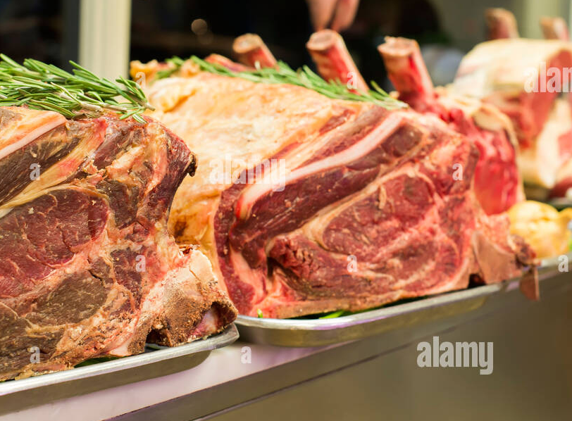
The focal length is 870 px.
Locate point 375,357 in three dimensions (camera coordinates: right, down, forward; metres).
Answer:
(0.19, 0.31, 1.83)

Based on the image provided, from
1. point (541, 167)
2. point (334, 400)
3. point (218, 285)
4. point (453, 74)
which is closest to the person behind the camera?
point (218, 285)

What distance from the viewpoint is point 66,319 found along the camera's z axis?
4.19 ft

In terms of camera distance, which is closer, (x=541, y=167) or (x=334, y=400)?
(x=334, y=400)

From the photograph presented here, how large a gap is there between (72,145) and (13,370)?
13.1 inches

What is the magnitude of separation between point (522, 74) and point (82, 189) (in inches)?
89.4

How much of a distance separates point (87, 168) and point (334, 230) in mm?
633

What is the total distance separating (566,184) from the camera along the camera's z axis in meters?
3.38

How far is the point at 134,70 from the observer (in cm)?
222

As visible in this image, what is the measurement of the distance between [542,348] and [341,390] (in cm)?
95

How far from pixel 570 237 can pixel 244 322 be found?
1543mm

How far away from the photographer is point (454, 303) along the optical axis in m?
1.92

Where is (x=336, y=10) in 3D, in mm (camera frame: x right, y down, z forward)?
(165, -657, 2850)

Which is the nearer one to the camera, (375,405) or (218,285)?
(218,285)

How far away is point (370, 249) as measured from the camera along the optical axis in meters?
1.80

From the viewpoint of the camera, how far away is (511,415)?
236cm

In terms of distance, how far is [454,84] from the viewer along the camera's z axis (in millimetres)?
3438

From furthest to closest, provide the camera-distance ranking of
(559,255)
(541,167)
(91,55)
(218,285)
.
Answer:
(91,55) > (541,167) > (559,255) > (218,285)

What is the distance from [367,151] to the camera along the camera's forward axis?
177cm

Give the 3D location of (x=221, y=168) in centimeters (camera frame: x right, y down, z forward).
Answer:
(-13, -8, 170)

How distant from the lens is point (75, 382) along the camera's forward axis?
1.23m

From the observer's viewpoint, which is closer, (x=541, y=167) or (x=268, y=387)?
(x=268, y=387)

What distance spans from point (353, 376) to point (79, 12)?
2.86 m
